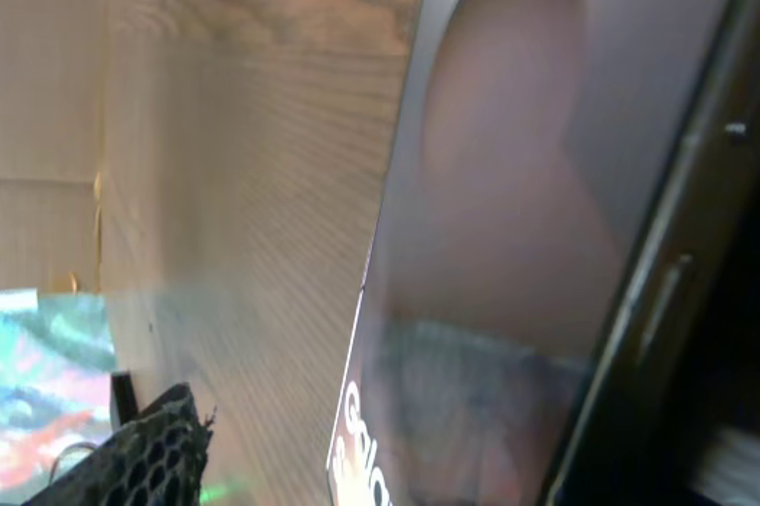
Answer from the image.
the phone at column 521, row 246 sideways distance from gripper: Right 3.5 centimetres.
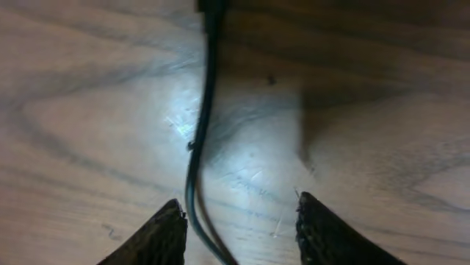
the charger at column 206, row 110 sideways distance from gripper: Left 1.1 centimetres.
